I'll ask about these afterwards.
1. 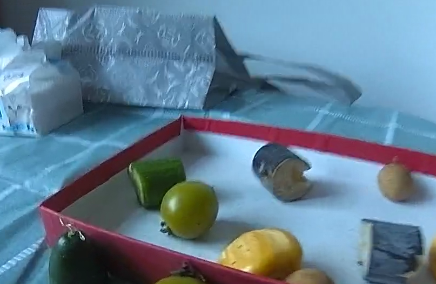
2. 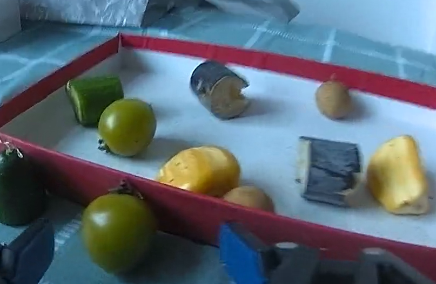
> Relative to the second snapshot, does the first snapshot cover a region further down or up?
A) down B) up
B
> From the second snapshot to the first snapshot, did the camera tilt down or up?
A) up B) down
A
